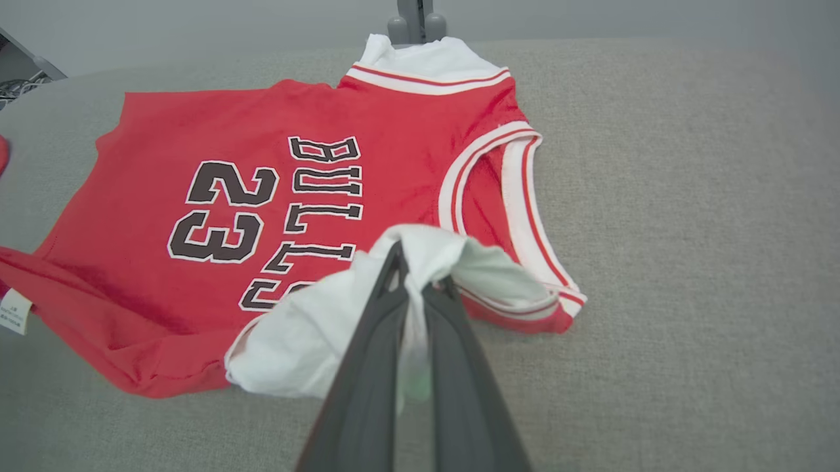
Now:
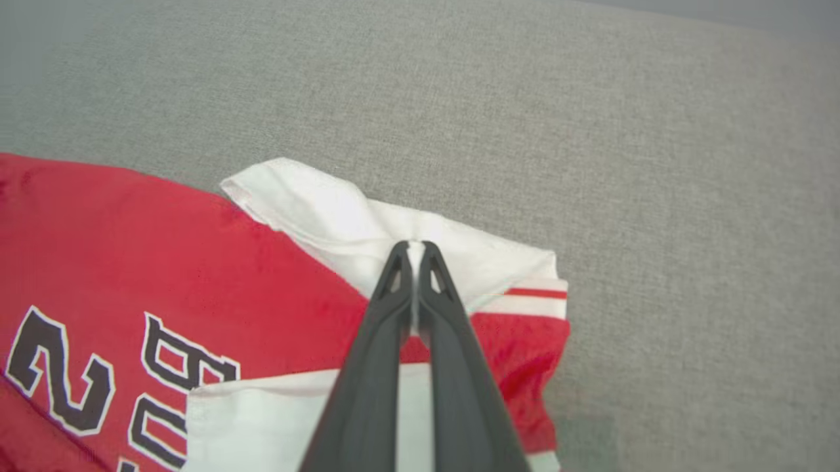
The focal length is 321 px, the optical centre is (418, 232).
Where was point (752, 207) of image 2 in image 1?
[632, 134]
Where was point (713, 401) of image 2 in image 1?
[629, 244]
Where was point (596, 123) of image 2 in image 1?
[524, 104]
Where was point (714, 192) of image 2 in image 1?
[606, 130]
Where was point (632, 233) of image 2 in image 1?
[557, 160]
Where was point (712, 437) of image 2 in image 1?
[634, 265]
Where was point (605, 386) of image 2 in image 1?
[557, 246]
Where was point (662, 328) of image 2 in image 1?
[586, 208]
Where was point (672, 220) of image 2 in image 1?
[582, 149]
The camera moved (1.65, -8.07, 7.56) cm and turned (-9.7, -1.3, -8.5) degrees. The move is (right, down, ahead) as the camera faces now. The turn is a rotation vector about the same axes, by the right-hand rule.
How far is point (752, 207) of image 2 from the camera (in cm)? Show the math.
Same point in image 1: (632, 134)
Lens distortion: too large to triangulate
Estimated depth: about 16.0 cm
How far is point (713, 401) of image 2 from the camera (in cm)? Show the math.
Same point in image 1: (629, 244)
Lens distortion: too large to triangulate
Estimated depth: about 13.4 cm
